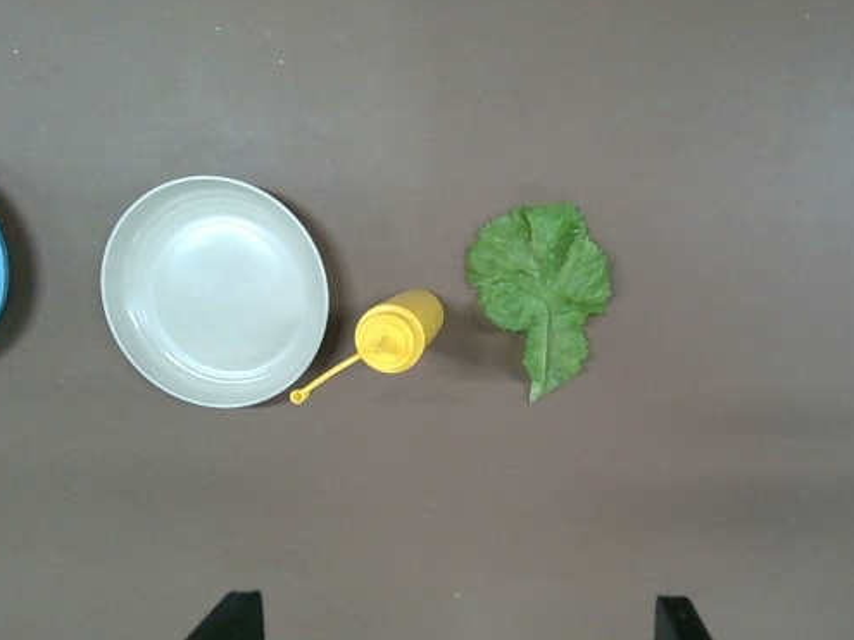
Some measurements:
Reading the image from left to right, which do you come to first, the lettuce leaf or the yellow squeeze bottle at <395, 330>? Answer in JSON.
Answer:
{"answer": "the yellow squeeze bottle"}
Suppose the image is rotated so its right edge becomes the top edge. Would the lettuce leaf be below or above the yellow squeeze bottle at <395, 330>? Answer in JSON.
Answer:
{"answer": "above"}
